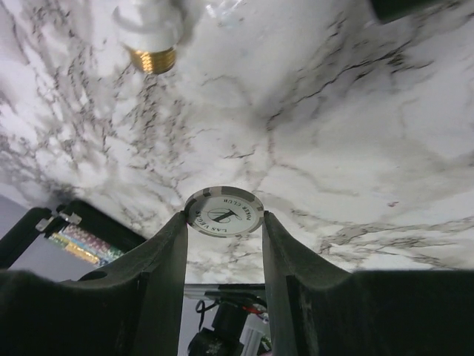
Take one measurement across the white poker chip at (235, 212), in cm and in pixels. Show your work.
True span ≈ 3.8 cm
Edges: (185, 212), (264, 212)
Apparent span = 264 − 185 = 79 px
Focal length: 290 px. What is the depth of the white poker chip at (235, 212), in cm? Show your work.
Depth = focal length × true span / apparent span = 290 × 3.8 / 79 = 13.9 cm
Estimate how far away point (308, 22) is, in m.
0.109
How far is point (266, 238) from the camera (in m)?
0.104
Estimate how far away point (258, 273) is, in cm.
39.8
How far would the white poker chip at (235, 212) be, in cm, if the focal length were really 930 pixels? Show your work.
Depth = focal length × true span / apparent span = 930 × 3.8 / 79 = 44.7 cm
